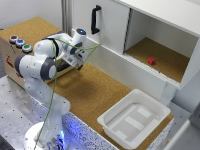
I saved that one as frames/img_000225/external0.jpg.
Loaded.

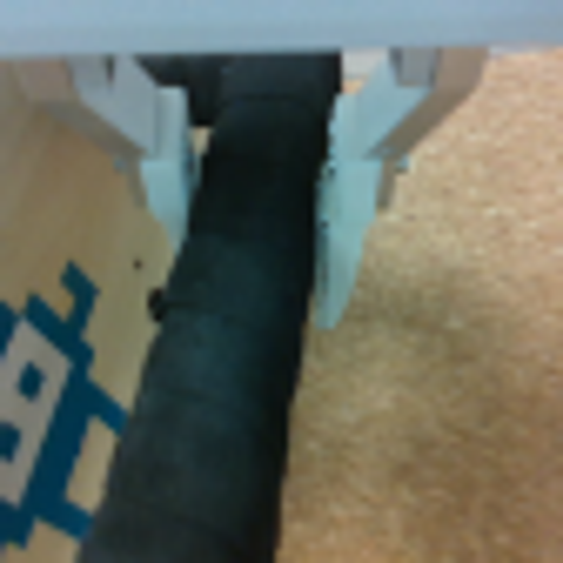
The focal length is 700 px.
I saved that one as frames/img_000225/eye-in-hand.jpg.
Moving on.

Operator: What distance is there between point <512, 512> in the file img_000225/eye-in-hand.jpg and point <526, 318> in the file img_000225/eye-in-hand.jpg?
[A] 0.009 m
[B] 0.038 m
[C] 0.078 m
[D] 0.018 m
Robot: C
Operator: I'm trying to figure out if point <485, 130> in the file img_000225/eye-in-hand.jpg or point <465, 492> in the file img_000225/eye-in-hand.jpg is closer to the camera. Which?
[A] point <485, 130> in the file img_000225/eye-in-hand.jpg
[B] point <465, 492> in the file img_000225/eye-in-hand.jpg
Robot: B
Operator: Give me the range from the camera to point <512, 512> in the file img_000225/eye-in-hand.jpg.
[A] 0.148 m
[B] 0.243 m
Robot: B
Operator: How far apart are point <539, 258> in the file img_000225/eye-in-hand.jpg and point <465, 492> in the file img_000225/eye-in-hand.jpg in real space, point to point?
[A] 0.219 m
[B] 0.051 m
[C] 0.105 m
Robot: C
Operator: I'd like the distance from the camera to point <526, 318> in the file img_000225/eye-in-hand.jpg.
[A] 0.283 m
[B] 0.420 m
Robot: A
